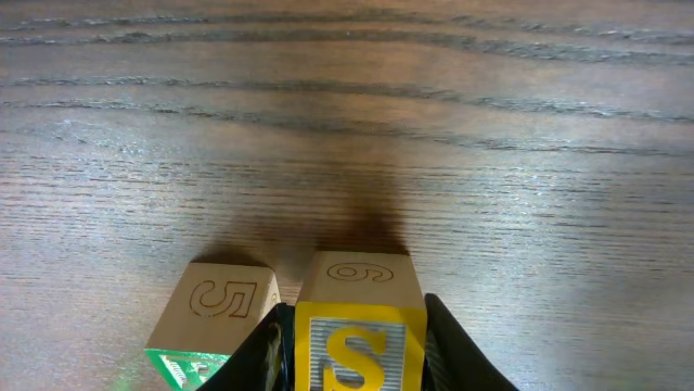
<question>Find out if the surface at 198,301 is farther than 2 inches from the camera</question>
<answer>Yes</answer>
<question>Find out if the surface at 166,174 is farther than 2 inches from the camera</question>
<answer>Yes</answer>
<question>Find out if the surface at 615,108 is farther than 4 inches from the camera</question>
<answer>No</answer>
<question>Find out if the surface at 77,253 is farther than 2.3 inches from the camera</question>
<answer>Yes</answer>
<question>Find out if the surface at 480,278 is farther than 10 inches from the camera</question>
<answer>No</answer>
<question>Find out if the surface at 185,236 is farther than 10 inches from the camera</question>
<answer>No</answer>
